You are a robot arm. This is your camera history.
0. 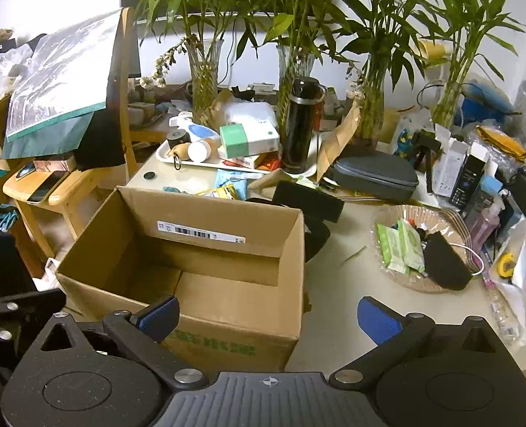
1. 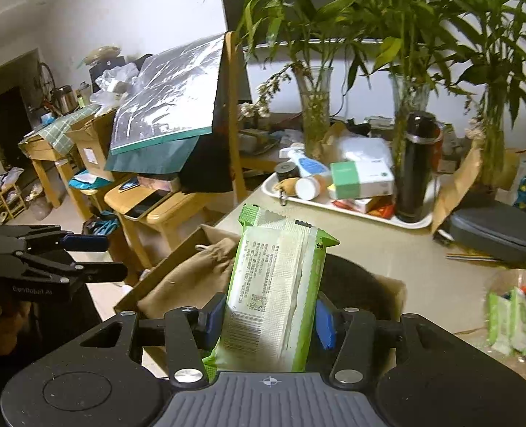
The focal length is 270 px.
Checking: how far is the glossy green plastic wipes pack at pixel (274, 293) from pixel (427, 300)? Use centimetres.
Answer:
39.1
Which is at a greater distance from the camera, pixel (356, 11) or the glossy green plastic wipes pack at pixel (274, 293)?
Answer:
pixel (356, 11)
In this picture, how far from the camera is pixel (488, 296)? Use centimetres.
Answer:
32.7
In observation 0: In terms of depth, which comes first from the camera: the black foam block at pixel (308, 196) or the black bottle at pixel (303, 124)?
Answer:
black foam block
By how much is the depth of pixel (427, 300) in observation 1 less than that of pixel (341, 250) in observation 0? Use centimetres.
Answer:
12.2
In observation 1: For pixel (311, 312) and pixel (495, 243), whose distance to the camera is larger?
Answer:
pixel (495, 243)
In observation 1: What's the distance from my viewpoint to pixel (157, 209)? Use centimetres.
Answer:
77.4
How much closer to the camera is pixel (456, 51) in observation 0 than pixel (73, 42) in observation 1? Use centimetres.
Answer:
132.0
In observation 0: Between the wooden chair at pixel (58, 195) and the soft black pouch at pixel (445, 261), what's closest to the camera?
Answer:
soft black pouch
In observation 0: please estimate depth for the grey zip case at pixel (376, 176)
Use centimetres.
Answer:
57.2
